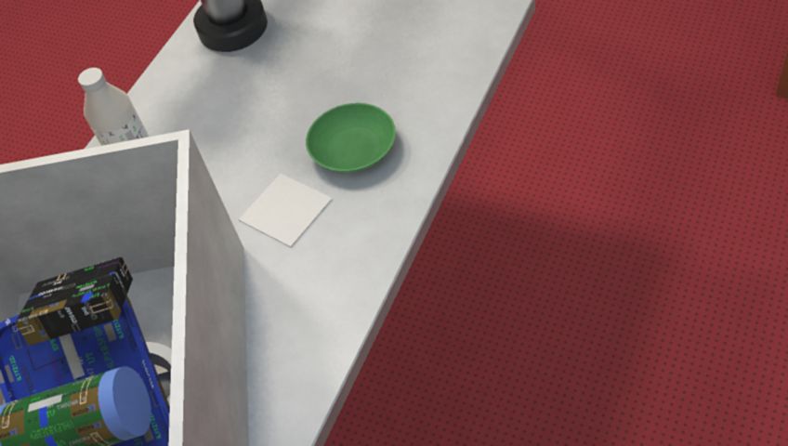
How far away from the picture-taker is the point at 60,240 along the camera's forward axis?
1094 millimetres

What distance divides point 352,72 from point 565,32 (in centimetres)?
102.0

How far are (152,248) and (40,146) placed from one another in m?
1.245

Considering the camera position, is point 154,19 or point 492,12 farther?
point 154,19

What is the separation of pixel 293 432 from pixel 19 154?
1495mm

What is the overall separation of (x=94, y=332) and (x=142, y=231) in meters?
0.165

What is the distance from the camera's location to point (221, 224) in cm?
106.6

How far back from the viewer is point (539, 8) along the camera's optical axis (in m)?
2.269

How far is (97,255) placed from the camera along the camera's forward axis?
3.694 feet

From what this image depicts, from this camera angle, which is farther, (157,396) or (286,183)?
(286,183)

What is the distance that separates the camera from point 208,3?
1.349 metres

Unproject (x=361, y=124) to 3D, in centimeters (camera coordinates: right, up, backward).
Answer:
(-4.5, 13.4, -125.6)

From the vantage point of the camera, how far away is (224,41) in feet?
4.506

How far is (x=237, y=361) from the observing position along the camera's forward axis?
1021 millimetres

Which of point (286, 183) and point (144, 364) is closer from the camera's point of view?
point (144, 364)

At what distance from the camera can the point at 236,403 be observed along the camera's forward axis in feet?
3.221

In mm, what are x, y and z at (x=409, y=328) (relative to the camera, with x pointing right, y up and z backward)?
(29, -202, -1777)
